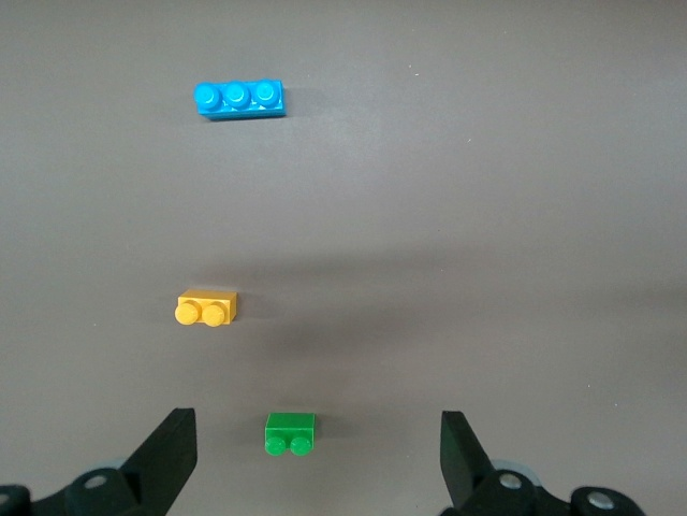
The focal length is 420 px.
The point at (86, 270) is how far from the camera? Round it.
Maybe 52 centimeters.
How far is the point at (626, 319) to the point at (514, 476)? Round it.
Estimated: 58 centimeters.
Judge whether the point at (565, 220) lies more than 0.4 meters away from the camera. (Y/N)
Y.
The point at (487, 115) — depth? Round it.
About 51 centimeters.
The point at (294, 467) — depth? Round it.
Maybe 59 centimeters.
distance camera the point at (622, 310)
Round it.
About 56 centimeters.
